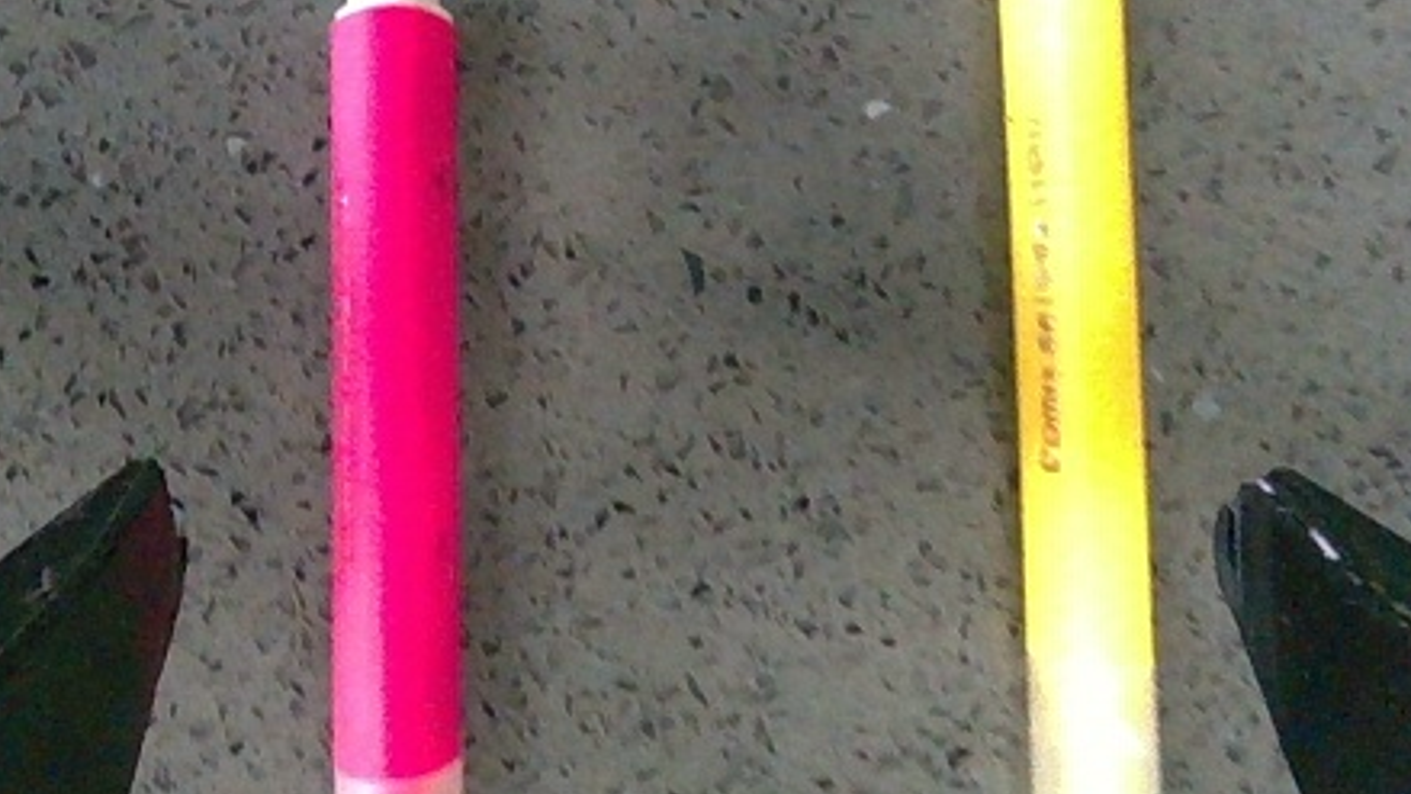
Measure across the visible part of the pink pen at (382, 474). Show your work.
Physical size ≈ 1.4 cm
Edges: (335, 474), (458, 474)
Apparent size = 458 − 335 = 123 px
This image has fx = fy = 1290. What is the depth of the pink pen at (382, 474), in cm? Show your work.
Distance = focal length × physical size ÷ apparent size = 1290 × 1.4 ÷ 123 = 14.7 cm
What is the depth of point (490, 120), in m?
0.17
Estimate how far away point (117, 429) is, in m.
0.16
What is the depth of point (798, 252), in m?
0.17
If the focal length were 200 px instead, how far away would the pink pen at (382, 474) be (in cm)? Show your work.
Distance = focal length × physical size ÷ apparent size = 200 × 1.4 ÷ 123 = 2.3 cm
